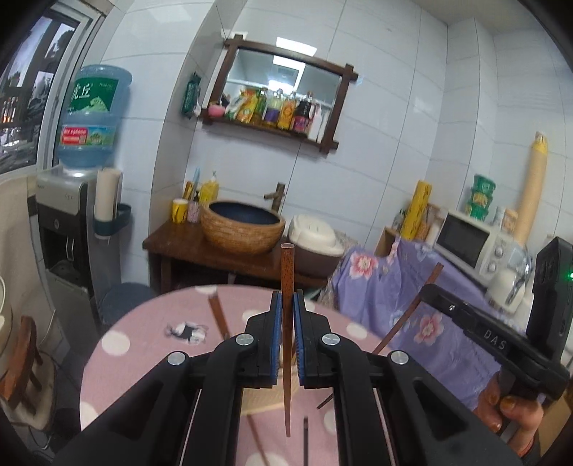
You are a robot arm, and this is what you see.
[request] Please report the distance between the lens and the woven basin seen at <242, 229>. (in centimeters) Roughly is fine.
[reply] ~82cm.
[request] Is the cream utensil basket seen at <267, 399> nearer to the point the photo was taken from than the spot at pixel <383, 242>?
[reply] Yes.
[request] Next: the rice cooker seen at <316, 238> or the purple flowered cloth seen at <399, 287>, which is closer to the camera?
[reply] The rice cooker.
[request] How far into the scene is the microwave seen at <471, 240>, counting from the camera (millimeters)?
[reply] ~771mm.
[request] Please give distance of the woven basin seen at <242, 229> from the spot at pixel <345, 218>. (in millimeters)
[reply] ~726mm.
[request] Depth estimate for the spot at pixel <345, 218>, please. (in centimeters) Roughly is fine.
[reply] ~132cm.
